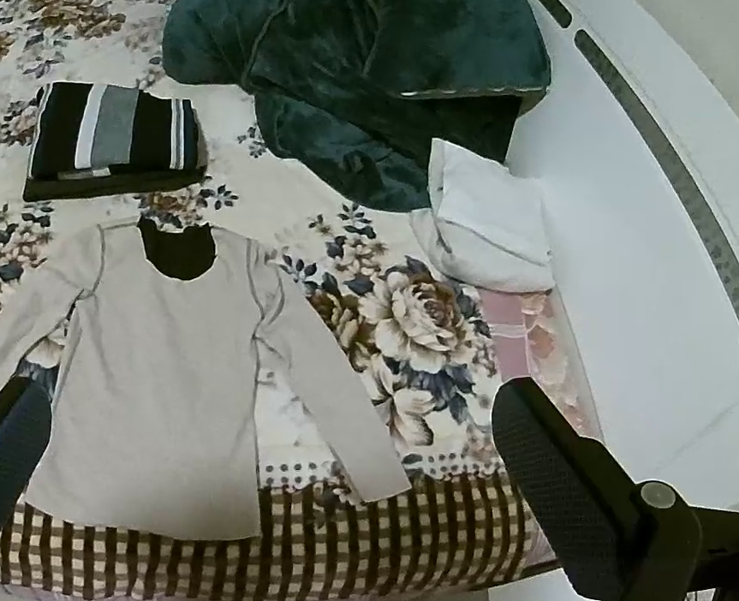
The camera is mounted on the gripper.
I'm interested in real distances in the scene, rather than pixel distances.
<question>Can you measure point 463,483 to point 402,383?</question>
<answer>I'd say 16.0cm.</answer>
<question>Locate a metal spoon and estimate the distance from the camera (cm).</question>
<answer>I can't find the metal spoon in this picture.</answer>
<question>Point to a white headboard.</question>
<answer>705,204</answer>
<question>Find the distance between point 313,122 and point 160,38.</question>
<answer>I get 41.6cm.</answer>
